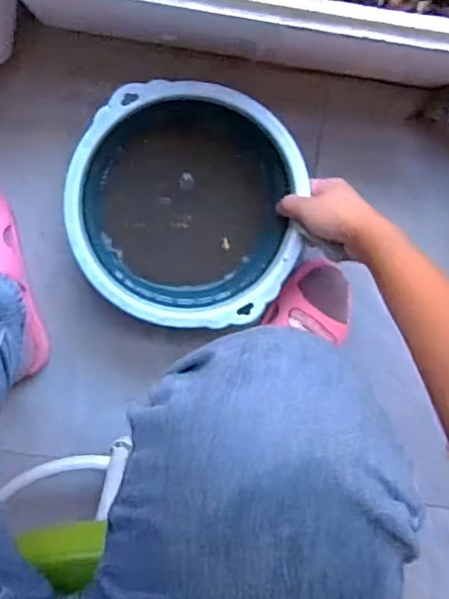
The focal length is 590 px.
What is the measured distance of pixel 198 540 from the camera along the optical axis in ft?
0.898

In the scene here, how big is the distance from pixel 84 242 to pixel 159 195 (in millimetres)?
93

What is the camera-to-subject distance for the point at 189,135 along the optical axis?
1.937 feet

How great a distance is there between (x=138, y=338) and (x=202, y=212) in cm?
16.6

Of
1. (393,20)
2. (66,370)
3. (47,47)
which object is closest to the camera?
(393,20)

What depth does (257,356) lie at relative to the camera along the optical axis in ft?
0.951

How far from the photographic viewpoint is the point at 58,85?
606 mm

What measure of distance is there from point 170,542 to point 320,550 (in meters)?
0.069

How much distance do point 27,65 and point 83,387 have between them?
1.177ft

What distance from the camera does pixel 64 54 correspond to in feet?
1.956

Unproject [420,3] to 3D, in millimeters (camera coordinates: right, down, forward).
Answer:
(181, -274, 520)

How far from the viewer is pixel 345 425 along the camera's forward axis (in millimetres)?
274

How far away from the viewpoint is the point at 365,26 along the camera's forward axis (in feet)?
1.572

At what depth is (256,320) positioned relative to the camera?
59.4 centimetres

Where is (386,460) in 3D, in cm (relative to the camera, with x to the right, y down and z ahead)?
(7.1, 6.9, 28.5)

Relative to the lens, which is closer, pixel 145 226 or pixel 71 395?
pixel 145 226

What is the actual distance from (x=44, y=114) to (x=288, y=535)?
507 millimetres

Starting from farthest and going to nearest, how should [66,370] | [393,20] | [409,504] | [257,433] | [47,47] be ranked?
[66,370], [47,47], [393,20], [409,504], [257,433]

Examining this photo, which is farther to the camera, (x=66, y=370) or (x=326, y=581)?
(x=66, y=370)

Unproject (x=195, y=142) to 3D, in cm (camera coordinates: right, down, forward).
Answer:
(-3.1, -16.4, 59.4)

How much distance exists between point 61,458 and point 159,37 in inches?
18.58

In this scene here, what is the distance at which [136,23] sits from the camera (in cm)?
60.0
